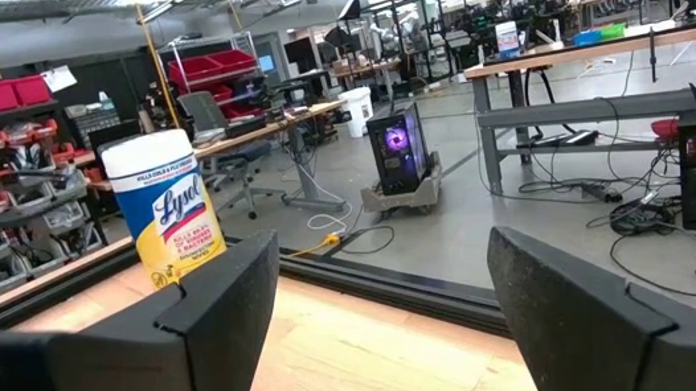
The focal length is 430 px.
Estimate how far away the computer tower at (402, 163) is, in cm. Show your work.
Physical size: about 47.9 cm
Endpoints: (391, 115), (409, 192)
Size in pixels = sqrt((409 - 391)^2 + (192 - 115)^2) = 79 px
Distance = focal length * physical size / size in pixels = 430 * 47.9 / 79 = 260.7 cm
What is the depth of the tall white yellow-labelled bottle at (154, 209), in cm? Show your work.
Physical size: about 9.7 cm
Endpoints: (127, 220), (205, 190)
Size in pixels = sqrt((205 - 127)^2 + (220 - 190)^2) = 84 px
Distance = focal length * physical size / size in pixels = 430 * 9.7 / 84 = 49.7 cm
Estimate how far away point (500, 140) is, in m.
2.78
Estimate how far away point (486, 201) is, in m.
2.55
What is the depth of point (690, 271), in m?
1.57
